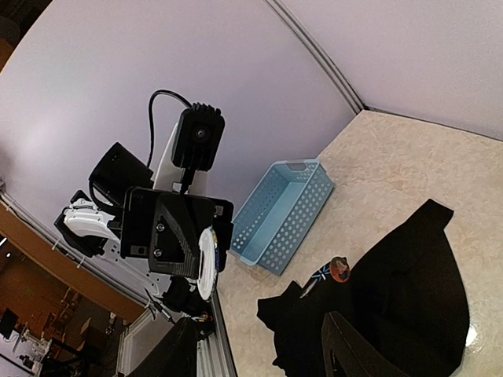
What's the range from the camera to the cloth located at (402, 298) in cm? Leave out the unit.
32.9
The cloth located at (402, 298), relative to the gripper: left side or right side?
right
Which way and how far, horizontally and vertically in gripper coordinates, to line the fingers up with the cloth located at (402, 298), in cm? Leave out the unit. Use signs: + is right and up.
(21.9, -19.7)
